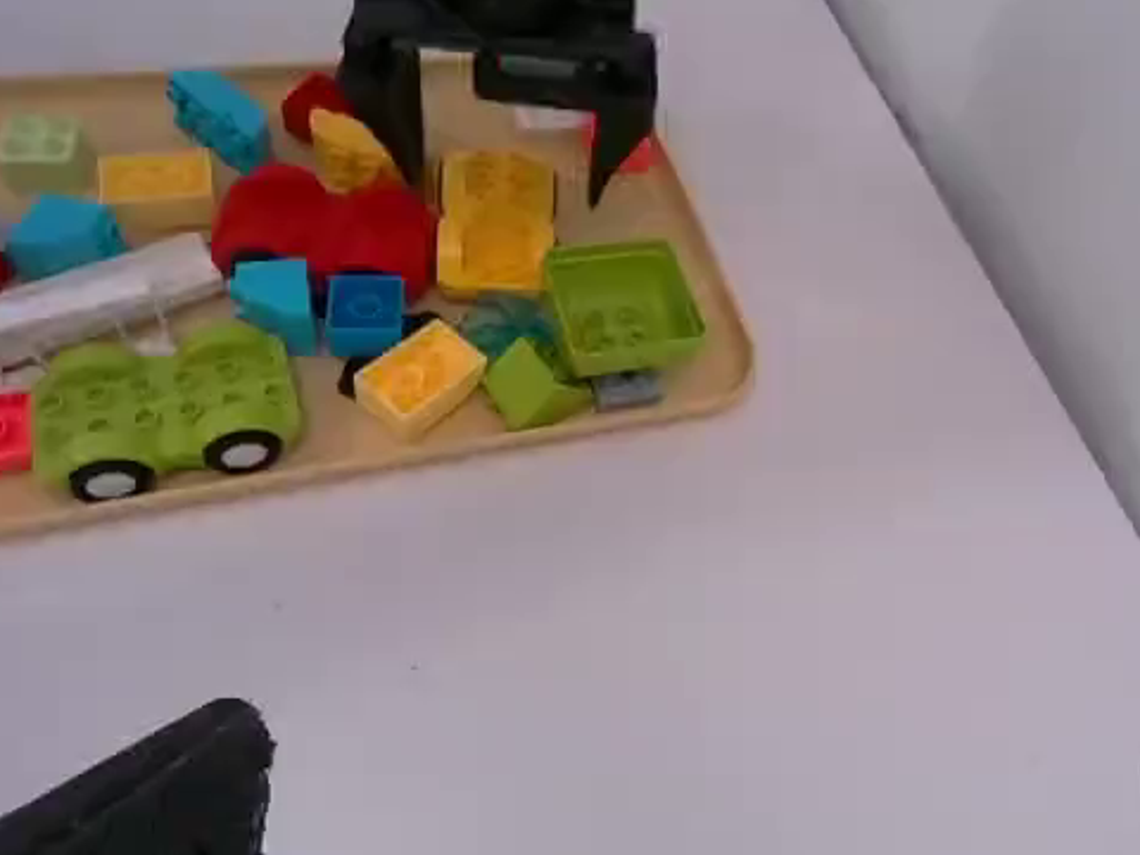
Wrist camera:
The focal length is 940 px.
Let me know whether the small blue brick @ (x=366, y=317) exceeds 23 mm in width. Yep
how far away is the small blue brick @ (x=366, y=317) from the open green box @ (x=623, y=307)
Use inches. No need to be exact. 5 in
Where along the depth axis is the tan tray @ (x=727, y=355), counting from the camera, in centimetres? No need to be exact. 48 cm
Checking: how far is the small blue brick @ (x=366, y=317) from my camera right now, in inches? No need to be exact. 16 in
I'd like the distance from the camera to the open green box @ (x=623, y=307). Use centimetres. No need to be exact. 44 cm
